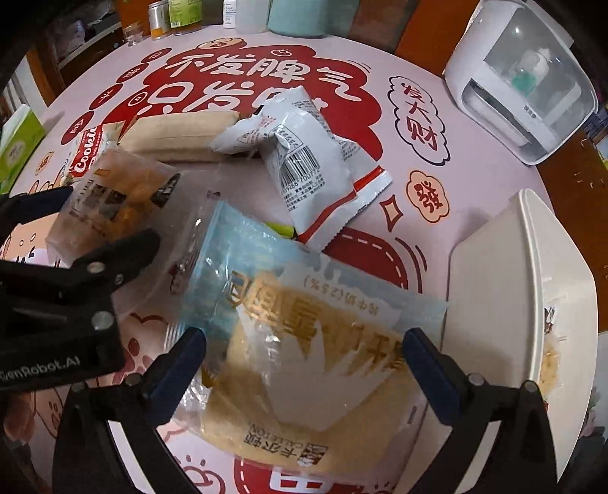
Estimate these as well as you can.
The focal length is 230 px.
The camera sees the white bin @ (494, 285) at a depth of 4 inches.
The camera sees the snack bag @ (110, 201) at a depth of 4 inches.
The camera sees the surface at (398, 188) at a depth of 7 inches.
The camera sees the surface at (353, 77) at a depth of 9 inches.
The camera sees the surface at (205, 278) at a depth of 4 inches.
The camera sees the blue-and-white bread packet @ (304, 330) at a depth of 4 inches.
